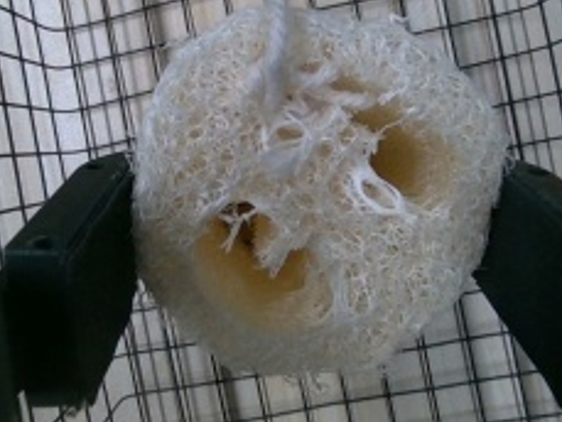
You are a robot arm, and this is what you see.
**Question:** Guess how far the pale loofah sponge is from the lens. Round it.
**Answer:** 3 in

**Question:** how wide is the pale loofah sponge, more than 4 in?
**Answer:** nope

